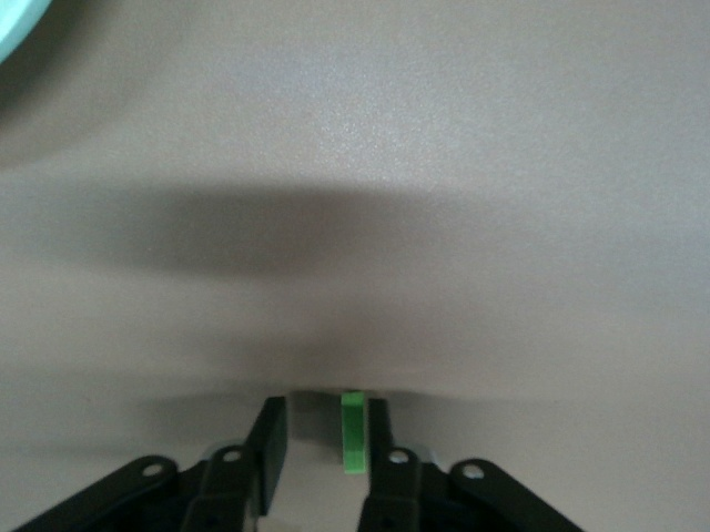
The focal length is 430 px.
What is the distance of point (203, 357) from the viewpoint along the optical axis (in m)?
0.160

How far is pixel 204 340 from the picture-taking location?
6.26 inches

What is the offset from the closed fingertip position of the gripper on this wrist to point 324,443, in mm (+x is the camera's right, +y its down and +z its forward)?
(-2, 10, 5)

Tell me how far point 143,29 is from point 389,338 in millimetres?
135

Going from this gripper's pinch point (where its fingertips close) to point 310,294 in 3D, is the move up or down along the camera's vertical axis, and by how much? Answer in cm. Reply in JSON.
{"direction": "up", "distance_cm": 5.0}

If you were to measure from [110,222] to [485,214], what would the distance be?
5.23 inches

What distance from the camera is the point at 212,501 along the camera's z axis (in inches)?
3.66

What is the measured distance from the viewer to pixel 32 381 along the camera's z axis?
160 millimetres

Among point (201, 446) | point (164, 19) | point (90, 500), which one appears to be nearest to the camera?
point (90, 500)

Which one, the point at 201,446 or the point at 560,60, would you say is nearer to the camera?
the point at 560,60

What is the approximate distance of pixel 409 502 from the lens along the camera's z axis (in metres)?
0.093

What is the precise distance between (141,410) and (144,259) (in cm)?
5.9

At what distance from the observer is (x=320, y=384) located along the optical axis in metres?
0.164

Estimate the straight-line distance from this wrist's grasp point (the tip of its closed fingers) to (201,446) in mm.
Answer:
52

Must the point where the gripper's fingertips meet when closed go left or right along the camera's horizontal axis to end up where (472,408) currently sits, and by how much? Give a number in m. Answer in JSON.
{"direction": "right", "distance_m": 0.056}

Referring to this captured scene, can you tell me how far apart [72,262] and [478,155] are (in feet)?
0.488

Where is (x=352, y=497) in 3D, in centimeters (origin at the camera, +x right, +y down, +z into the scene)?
(-0.2, 9.3, 17.3)

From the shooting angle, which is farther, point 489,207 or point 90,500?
point 489,207

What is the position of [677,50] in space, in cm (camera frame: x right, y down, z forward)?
(10.9, -7.4, 14.5)

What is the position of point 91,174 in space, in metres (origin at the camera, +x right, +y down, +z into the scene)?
(-0.092, -0.032, 0.147)

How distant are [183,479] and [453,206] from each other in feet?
0.390

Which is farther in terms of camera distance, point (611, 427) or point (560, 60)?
point (611, 427)

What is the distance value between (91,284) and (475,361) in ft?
0.474

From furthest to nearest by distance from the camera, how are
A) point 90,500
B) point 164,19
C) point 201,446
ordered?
point 201,446 → point 164,19 → point 90,500

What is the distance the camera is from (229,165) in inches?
5.82

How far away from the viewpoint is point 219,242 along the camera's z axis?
153 millimetres

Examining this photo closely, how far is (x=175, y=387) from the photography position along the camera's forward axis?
0.162m
